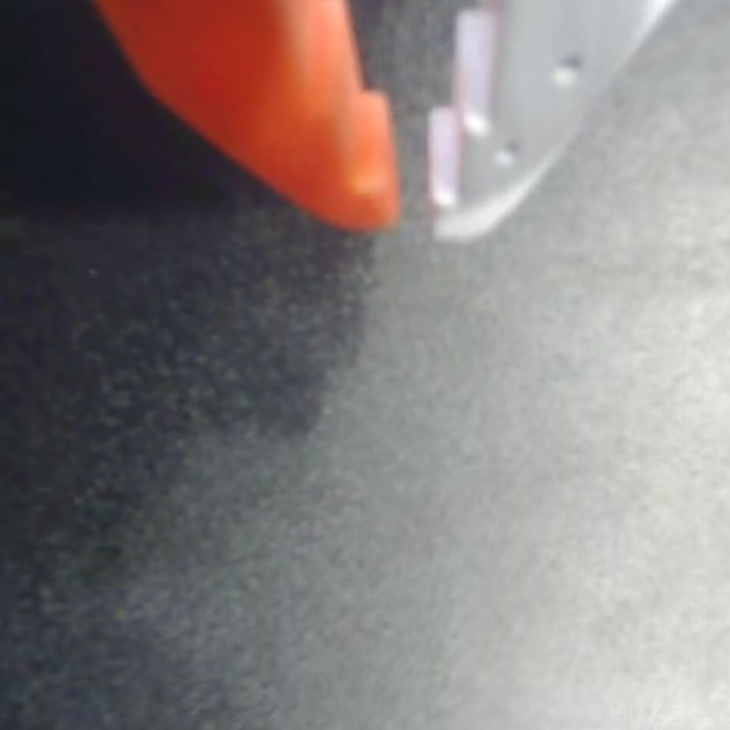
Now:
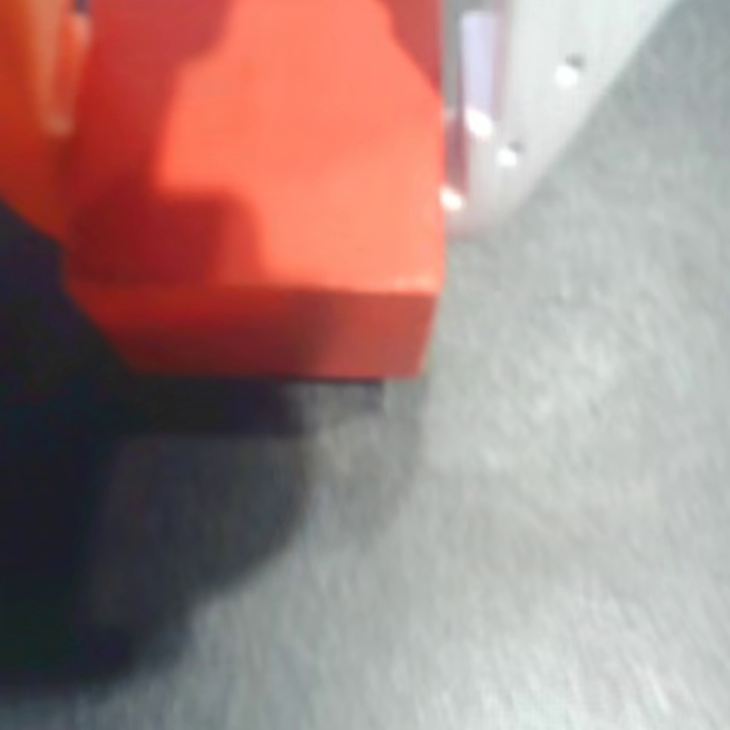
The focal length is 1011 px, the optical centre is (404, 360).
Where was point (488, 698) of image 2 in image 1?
out of view
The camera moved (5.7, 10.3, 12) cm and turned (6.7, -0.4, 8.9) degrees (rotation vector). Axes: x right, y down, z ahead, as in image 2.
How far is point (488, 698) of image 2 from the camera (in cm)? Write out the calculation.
Same point in image 1: out of view, so can't triangulate
Depth ≈ 11.1 cm
